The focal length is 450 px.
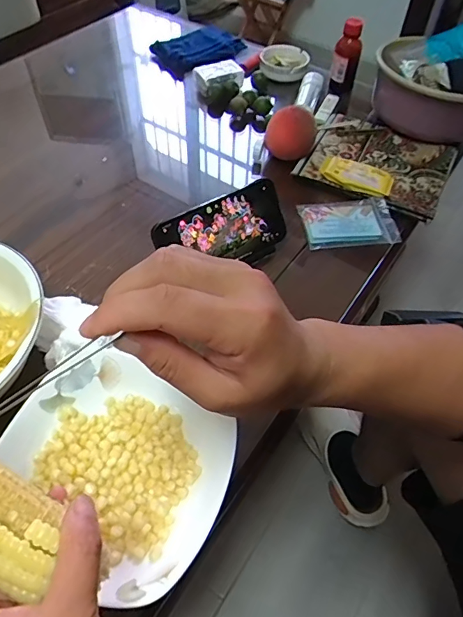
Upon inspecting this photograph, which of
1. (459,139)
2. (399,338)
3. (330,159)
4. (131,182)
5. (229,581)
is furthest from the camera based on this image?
(131,182)

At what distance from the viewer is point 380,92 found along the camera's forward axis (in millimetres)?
667

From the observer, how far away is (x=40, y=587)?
9.25 inches

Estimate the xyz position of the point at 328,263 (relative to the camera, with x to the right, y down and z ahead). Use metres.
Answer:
(0.125, -0.058, 0.584)

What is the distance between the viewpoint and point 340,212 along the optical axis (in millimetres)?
601

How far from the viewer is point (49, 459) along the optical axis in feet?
1.246

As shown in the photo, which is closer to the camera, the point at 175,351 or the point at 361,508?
the point at 175,351

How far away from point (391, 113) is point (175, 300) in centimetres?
62.9

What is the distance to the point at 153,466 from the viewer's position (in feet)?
1.254

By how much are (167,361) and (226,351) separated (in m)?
0.032

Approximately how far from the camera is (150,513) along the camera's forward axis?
1.190 feet

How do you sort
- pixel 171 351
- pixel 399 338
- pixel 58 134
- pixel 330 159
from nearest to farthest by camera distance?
pixel 171 351 → pixel 399 338 → pixel 330 159 → pixel 58 134

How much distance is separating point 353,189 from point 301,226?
0.101 metres

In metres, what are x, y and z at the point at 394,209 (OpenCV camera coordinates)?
(0.217, -0.132, 0.605)

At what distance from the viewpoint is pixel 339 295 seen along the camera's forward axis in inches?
23.86

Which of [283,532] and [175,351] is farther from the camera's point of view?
[283,532]

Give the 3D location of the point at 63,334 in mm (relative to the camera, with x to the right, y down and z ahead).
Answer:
(-165, 26, 445)

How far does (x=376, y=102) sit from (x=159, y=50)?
1.306ft

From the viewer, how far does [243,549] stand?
0.803m

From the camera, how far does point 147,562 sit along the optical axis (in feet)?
1.088

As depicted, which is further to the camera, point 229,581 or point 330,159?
point 229,581

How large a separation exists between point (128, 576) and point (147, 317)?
0.212 meters

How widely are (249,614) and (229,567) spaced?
0.253 feet
